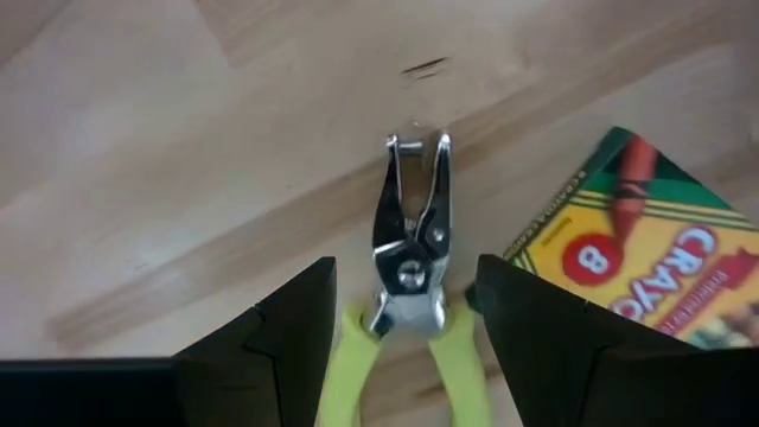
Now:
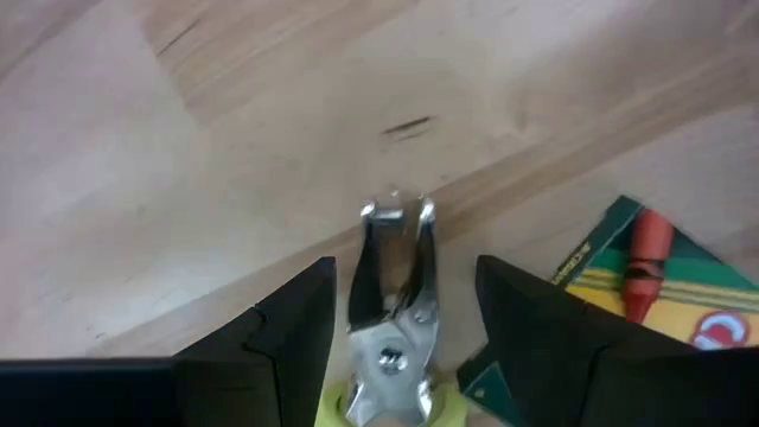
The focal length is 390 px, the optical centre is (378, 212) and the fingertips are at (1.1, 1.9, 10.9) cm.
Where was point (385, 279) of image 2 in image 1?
[406, 205]
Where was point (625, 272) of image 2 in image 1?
[616, 192]
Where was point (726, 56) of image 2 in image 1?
[700, 4]
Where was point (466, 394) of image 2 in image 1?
[475, 308]
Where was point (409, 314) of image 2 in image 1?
[427, 235]
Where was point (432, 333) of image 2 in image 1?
[446, 252]
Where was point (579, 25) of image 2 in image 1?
out of view
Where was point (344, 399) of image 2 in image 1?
[367, 314]
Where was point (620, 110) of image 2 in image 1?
[613, 52]
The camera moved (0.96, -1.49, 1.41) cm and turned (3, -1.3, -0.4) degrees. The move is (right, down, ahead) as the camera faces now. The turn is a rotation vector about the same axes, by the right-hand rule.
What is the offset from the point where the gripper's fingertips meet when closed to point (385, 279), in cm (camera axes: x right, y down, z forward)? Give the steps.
Same point in image 1: (406, 205)
Lens distortion: small
Without the rotation = (406, 205) rotated by (-3, 1.3, 0.4) degrees = (415, 226)
Disparity in y = 226 - 279 = -53 px
Pixels from centre = 226 - 212 = 14 px
Depth = (focal length * move down - pixels from centre * move ahead) / disparity = (390 * (-1.49) - 14 * 1.41) / (-53) = (-581.1 - 19.74) / (-53) = -600.84 / (-53) = 11.3 cm
Right of the camera = (x - centre x) * depth / focal length = (385 - 378) * 11.3 / 390 = 0.2 cm
Down from the camera = (y - centre y) * depth / focal length = (279 - 212) * 11.3 / 390 = 1.9 cm
Offset = (right, down, depth) - fingertips = (0.2, 1.9, 11.3) - (1.1, 1.9, 10.9) = (-0.9, 0.0, 0.4) cm
Between the fingers? yes
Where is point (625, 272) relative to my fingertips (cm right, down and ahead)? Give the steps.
Same point in image 1: (616, 192)
Lens distortion: small
Without the rotation = (616, 192) rotated by (-3, 1.3, 0.4) degrees = (628, 214)
Disparity in y = 214 - 272 = -58 px
Pixels from centre = 214 - 212 = 2 px
Depth = (focal length * move down - pixels from centre * move ahead) / disparity = (390 * (-1.49) - 2 * 1.41) / (-58) = (-581.1 - 2.82) / (-58) = -583.92 / (-58) = 10.1 cm
Right of the camera = (x - centre x) * depth / focal length = (625 - 378) * 10.1 / 390 = 6.4 cm
Down from the camera = (y - centre y) * depth / focal length = (272 - 212) * 10.1 / 390 = 1.6 cm
Offset = (right, down, depth) - fingertips = (6.4, 1.6, 10.1) - (1.1, 1.9, 10.9) = (5.3, -0.3, -0.8) cm
Between the fingers? no
